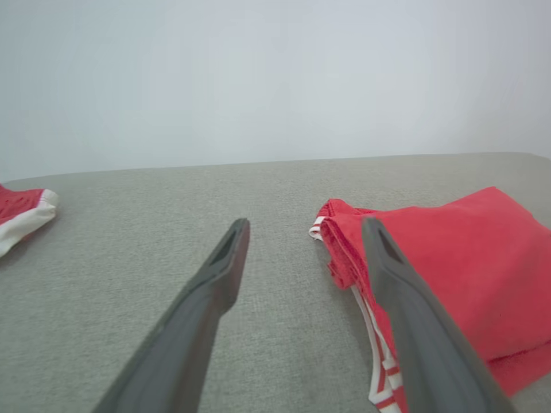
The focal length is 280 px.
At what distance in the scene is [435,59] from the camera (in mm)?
577

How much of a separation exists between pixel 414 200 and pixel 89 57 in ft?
1.870

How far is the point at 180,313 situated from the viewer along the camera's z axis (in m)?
0.070

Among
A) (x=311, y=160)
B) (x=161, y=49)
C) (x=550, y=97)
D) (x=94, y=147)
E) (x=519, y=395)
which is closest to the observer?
(x=519, y=395)

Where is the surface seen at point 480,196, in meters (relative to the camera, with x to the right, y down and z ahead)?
(0.210, -0.011, 0.264)

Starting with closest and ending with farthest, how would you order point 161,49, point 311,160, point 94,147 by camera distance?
point 311,160
point 161,49
point 94,147

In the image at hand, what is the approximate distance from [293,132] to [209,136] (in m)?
0.176

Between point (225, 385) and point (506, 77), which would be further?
point (506, 77)

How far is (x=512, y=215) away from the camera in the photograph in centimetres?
22.5

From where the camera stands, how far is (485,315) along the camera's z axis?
6.19 inches

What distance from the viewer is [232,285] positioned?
8.7cm

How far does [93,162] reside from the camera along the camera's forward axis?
578 mm

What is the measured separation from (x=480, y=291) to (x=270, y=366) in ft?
0.476

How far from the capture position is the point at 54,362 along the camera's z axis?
176 millimetres

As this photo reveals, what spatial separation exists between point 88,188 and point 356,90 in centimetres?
51.3

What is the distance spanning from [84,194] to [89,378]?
250mm

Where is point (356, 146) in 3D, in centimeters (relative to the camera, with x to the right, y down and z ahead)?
(18.9, -14.1, 64.5)

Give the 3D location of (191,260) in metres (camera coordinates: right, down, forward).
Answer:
(-0.072, 0.047, 0.245)

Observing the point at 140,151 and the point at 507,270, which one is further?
the point at 140,151

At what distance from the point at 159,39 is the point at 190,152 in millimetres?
204

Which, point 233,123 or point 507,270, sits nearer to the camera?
point 507,270

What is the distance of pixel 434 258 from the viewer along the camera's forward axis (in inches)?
7.46

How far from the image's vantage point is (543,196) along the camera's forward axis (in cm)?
35.2
